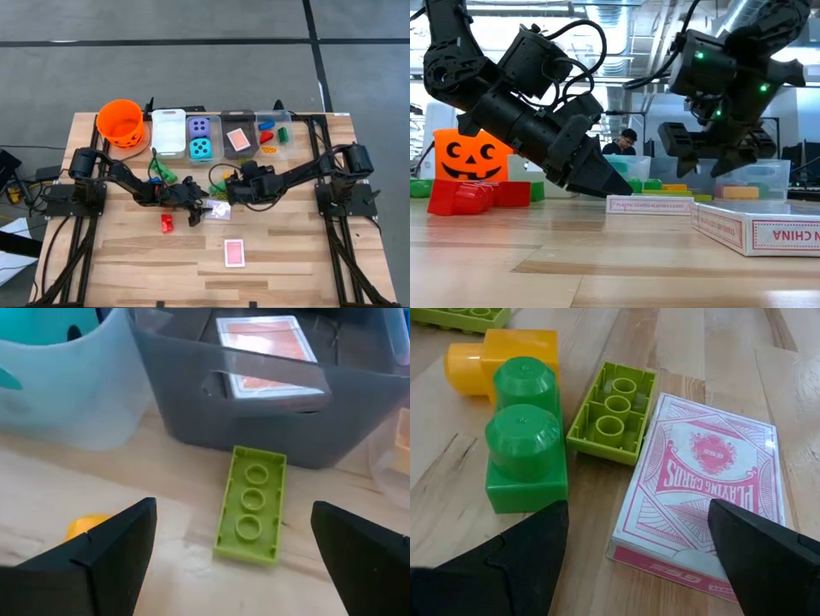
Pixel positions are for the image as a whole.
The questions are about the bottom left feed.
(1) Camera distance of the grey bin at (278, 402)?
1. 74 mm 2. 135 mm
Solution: 2.
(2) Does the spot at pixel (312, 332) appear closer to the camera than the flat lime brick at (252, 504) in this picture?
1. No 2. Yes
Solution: 1.
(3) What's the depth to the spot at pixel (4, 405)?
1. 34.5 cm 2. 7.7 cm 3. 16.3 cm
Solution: 3.
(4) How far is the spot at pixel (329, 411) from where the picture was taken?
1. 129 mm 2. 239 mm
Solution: 1.
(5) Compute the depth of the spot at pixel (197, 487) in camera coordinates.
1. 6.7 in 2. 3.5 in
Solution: 1.
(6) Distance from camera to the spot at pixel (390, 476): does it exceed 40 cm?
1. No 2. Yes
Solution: 1.
